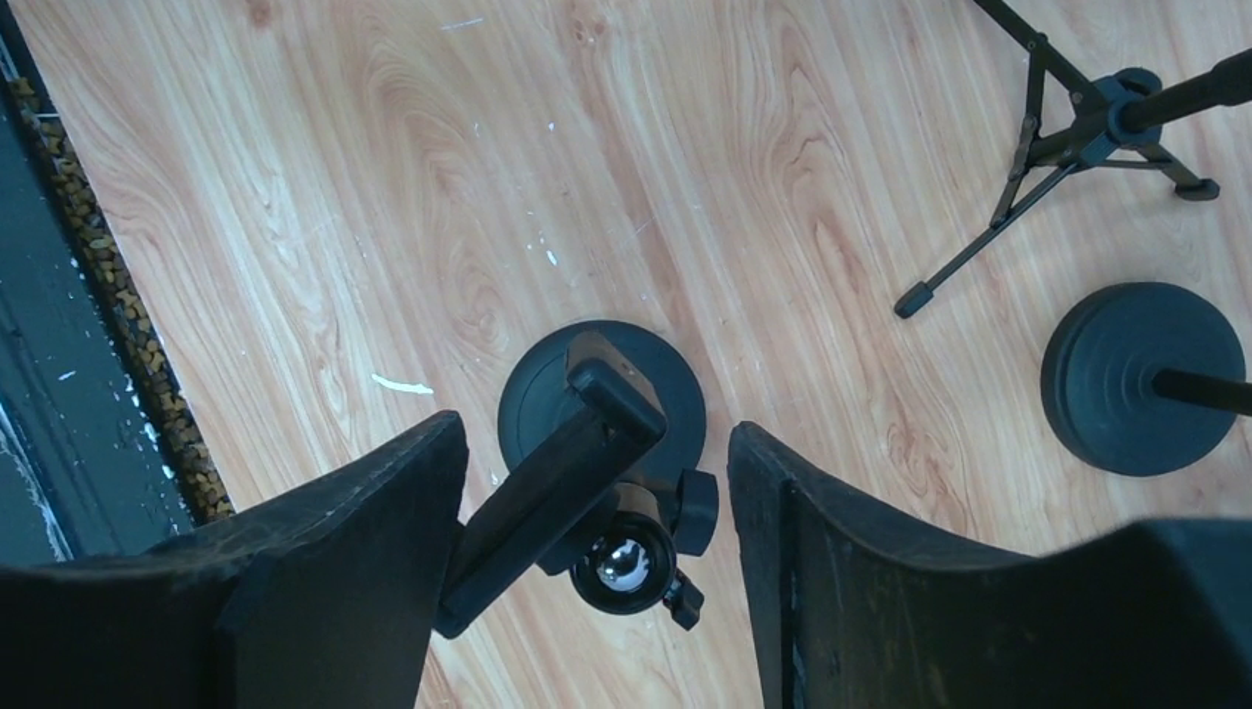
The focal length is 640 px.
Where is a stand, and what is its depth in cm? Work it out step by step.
Pixel: (1144, 387)
Endpoints: (1116, 285), (1169, 470)
Size in pixels = √((1169 − 1116)² + (470 − 285)²) = 192 px
True size ≈ 11.0 cm
Depth = focal length × true size ÷ size in pixels = 640 × 11.0 ÷ 192 = 36.7 cm
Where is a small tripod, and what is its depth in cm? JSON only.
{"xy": [1124, 107], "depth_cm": 28.2}
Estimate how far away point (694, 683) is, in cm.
36.5
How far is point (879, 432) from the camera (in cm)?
36.3
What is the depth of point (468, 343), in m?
0.345
